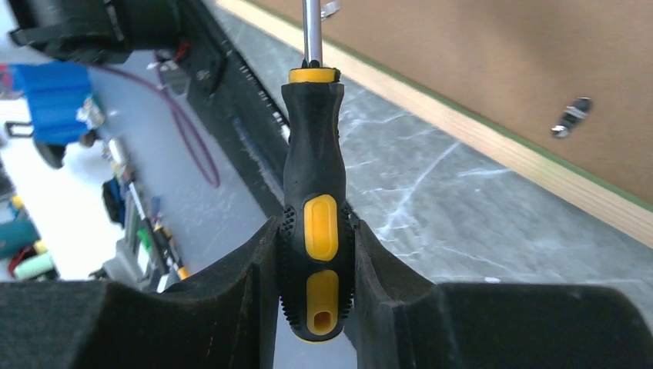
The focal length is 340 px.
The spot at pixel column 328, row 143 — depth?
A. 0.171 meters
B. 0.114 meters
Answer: B. 0.114 meters
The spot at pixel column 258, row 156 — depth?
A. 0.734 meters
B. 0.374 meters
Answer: B. 0.374 meters
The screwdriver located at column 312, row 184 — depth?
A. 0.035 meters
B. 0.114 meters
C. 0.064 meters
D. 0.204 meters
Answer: B. 0.114 meters
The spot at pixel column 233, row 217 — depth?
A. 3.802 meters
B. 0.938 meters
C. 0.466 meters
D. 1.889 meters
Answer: C. 0.466 meters
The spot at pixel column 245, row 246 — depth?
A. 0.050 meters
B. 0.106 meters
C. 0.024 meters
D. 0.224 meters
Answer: B. 0.106 meters
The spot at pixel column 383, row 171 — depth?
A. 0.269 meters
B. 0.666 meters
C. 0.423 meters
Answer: A. 0.269 meters
